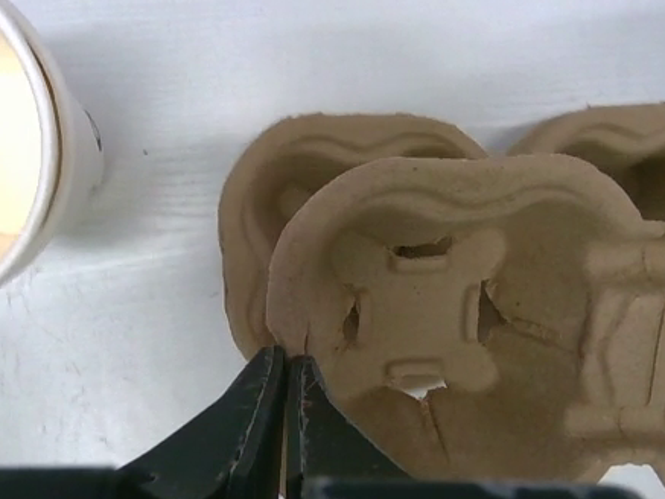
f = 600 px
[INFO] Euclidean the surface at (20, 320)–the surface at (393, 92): 192 mm
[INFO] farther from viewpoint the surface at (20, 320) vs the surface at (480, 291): The surface at (20, 320)
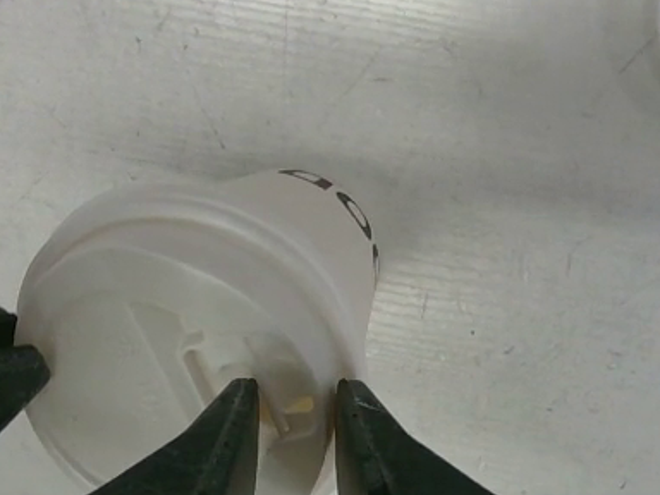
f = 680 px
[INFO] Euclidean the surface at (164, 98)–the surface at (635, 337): 192 mm
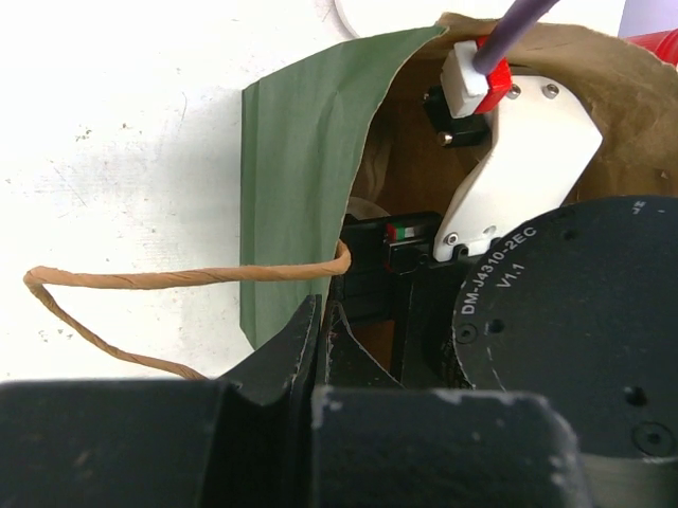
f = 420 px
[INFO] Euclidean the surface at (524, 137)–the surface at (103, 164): 281 mm
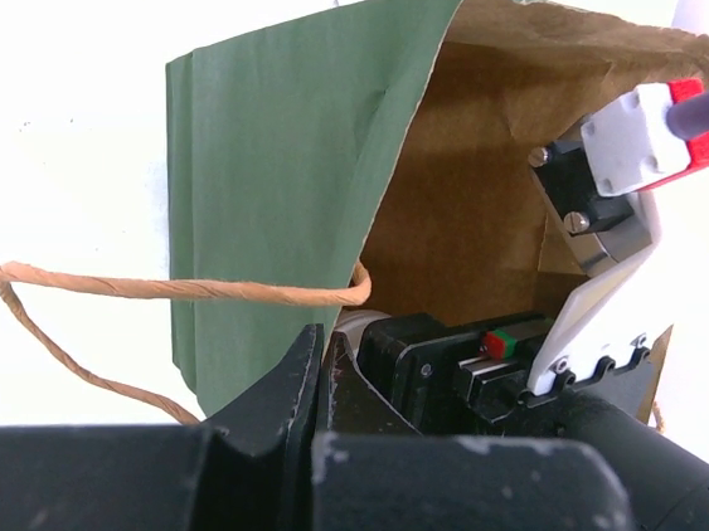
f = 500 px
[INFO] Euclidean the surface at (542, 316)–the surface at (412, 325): 43 mm
